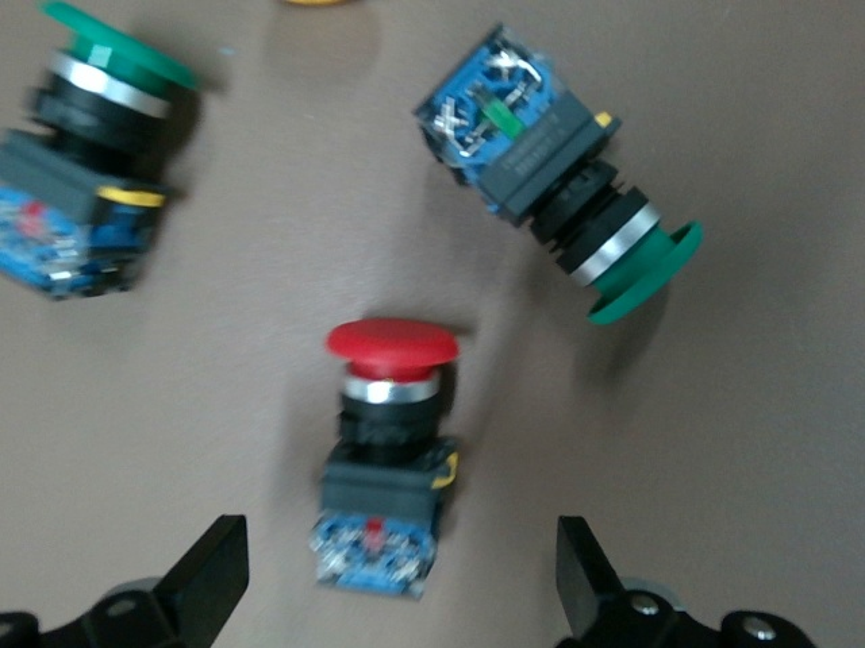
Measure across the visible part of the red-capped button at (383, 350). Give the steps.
True size: about 3.6 cm
Edge pixels: (330, 350), (457, 350)
Apparent size = 457 - 330 = 127 px
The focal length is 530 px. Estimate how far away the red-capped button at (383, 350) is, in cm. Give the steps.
Distance from the camera = focal length * true size / apparent size = 530 * 3.6 / 127 = 15.0 cm
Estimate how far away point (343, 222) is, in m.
0.171
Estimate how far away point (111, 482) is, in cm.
18.9
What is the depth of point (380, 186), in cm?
16.9
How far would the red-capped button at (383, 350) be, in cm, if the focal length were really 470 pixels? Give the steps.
Distance from the camera = focal length * true size / apparent size = 470 * 3.6 / 127 = 13.3 cm
